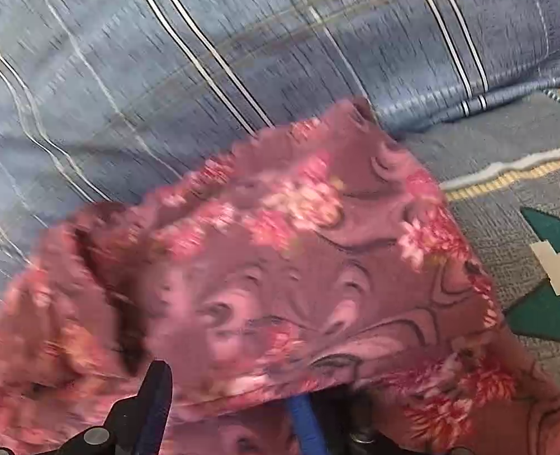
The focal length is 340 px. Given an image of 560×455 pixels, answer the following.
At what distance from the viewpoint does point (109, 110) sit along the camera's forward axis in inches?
9.50

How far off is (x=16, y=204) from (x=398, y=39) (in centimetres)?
38.4

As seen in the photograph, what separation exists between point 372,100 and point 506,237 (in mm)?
138

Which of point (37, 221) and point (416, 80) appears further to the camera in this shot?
point (37, 221)

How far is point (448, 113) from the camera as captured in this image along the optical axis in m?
0.219

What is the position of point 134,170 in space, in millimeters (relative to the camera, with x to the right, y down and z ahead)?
(-119, -50, 267)

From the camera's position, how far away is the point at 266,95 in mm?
232

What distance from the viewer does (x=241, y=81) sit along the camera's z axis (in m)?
0.228

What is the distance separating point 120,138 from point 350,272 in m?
0.223

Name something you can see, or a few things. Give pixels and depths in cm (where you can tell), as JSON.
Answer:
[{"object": "blue pillow", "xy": [190, 38], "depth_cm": 21.2}, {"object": "floral cloth", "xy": [273, 289]}]

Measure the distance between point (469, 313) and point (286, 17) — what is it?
0.205m

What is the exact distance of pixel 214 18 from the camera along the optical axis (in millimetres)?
204

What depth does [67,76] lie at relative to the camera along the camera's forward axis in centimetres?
22.5

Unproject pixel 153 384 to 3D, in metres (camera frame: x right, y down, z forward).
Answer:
(-0.037, 0.047, 0.090)

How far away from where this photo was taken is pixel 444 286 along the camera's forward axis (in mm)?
95

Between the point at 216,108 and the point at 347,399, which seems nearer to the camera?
the point at 347,399

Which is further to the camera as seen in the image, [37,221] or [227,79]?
[37,221]

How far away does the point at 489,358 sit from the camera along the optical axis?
3.82 inches
